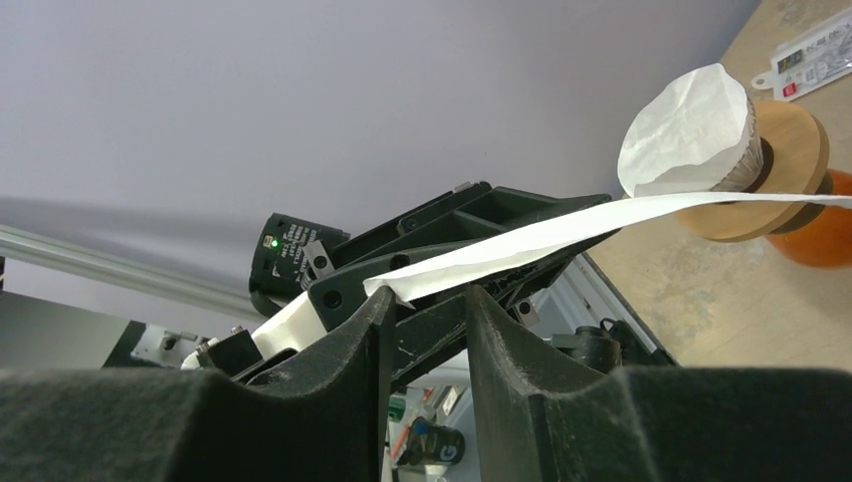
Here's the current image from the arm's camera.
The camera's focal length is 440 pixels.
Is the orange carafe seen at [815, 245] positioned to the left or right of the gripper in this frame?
Right.
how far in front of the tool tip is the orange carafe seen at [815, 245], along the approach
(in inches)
6.3 inches.
